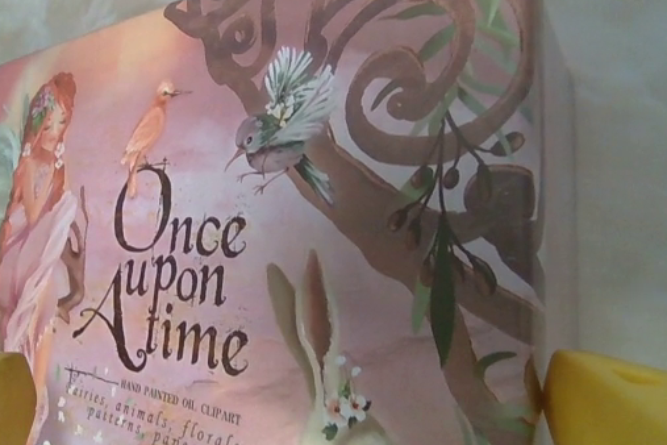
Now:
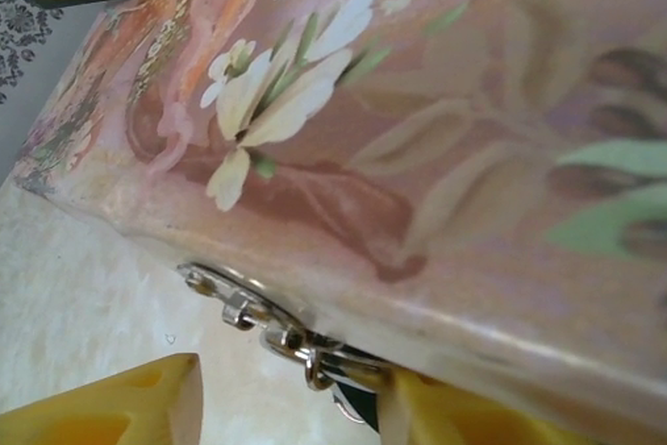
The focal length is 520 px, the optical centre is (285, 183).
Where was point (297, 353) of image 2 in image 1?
out of view
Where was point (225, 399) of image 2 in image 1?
out of view
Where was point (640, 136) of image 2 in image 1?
out of view
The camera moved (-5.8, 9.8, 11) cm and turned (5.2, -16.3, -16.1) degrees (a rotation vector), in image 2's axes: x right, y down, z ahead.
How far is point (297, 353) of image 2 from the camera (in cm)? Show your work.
Match in image 1: out of view, so can't triangulate
Depth by eye ≈ 7.7 cm
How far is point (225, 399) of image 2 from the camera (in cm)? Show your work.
Match in image 1: out of view, so can't triangulate
Depth by eye ≈ 16.9 cm
